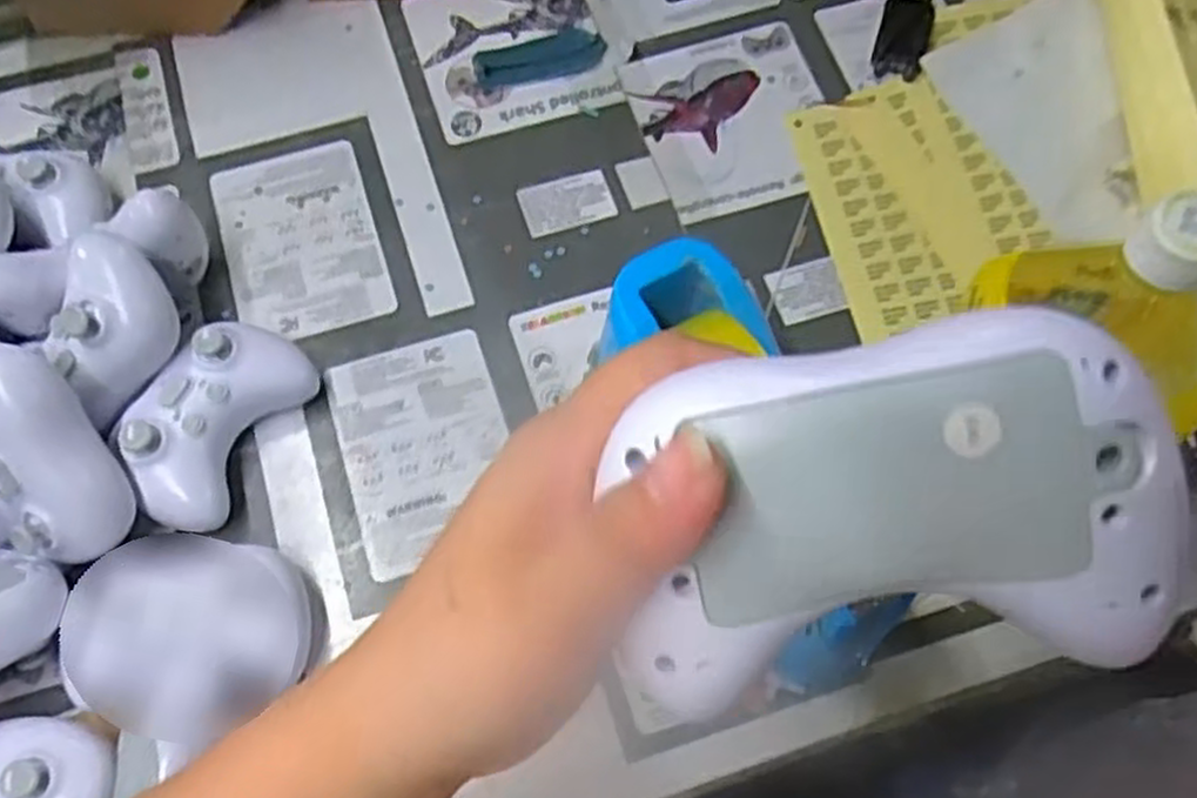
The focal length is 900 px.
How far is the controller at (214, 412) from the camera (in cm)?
47.6
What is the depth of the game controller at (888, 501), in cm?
17.7
